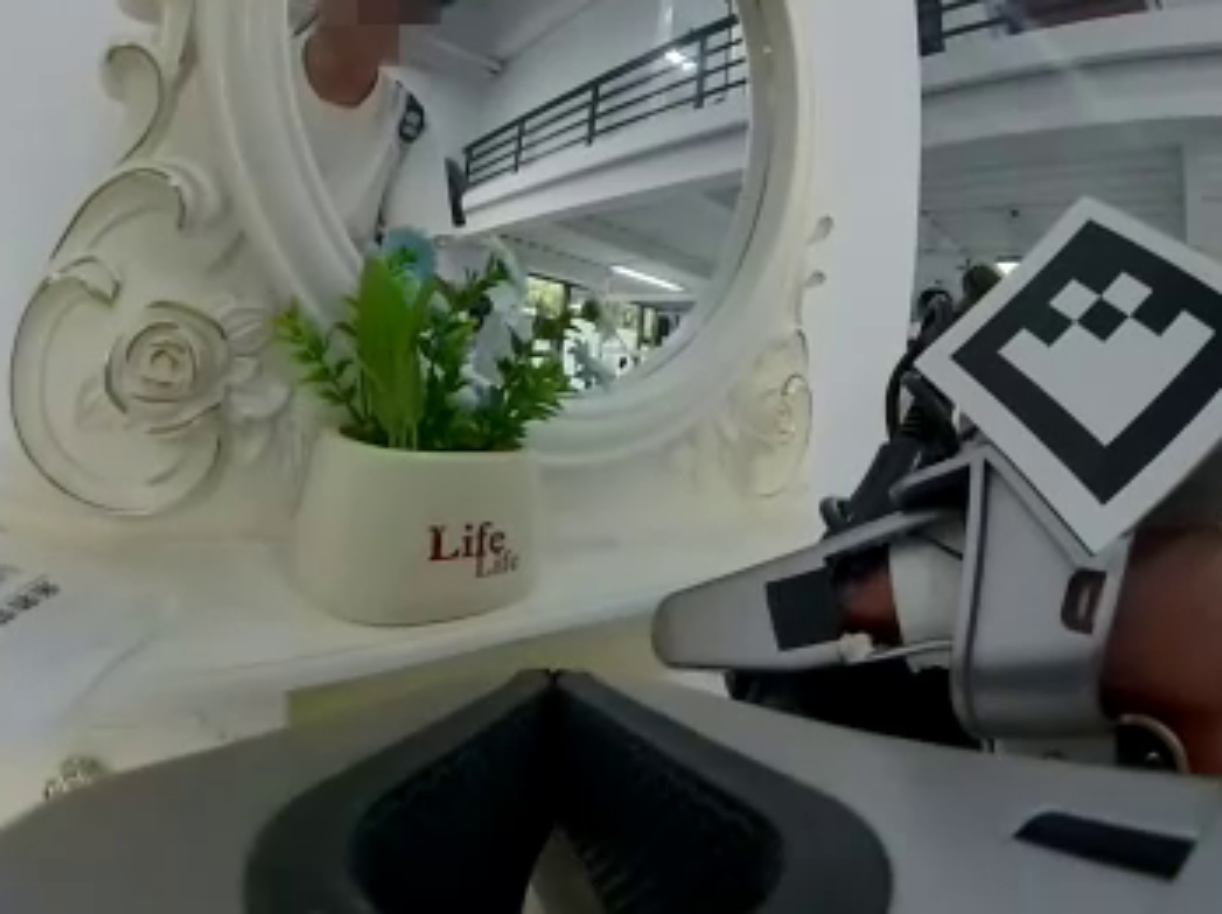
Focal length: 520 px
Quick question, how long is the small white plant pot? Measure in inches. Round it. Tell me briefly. At its longest, the small white plant pot measures roughly 4 inches.
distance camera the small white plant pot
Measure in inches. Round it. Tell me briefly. The depth of the small white plant pot is 8 inches.
